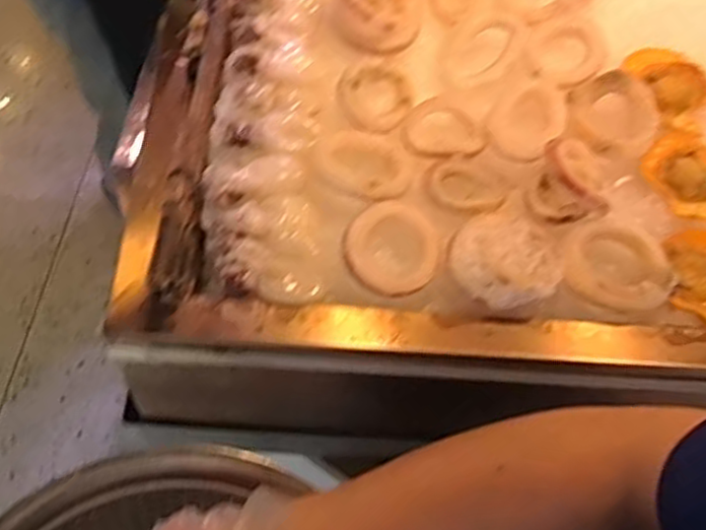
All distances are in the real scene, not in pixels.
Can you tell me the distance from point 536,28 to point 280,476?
0.37 meters

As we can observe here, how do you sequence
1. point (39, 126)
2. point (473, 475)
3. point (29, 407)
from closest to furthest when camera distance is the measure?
point (473, 475) < point (29, 407) < point (39, 126)

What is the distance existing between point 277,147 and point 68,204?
1.48 metres

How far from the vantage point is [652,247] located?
1.520ft

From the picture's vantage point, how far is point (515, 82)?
0.51 meters

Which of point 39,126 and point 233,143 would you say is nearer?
point 233,143

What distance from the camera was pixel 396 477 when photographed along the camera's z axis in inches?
14.18

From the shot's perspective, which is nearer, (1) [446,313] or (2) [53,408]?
(1) [446,313]

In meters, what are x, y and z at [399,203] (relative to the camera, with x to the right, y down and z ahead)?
(0.030, -0.040, 0.464)

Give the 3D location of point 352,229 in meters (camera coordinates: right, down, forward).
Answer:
(-0.001, -0.023, 0.454)

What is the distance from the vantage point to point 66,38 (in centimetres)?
111.2

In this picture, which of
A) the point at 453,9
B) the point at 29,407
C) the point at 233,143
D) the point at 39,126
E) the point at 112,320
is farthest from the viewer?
the point at 39,126

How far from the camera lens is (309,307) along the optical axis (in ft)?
1.44

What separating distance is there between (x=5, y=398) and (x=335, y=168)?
51.48 inches

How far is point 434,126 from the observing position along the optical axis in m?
0.50

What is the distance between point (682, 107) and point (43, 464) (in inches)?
53.51

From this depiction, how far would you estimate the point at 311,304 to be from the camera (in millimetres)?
440

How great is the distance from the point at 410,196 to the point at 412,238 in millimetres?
29

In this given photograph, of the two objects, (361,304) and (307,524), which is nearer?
(307,524)

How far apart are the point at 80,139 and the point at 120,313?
1666mm

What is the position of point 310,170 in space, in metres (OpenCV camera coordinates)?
(-0.029, -0.064, 0.472)

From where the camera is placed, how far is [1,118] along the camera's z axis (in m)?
2.20

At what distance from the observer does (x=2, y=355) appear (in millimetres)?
1547
